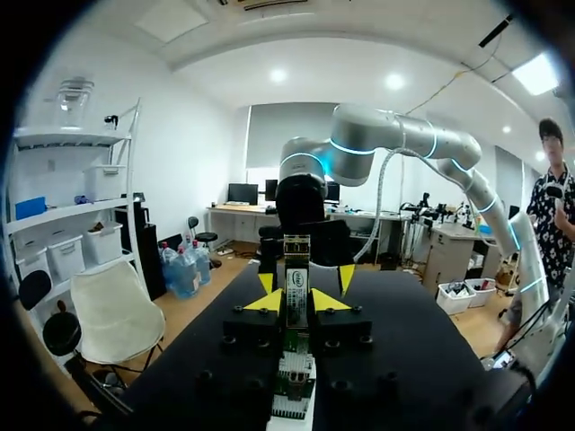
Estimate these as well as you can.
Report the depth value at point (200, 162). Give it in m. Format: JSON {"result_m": 2.501}
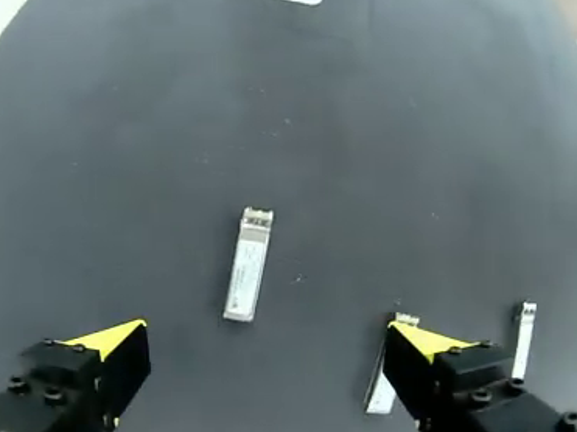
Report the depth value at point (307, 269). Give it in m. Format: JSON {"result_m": 0.166}
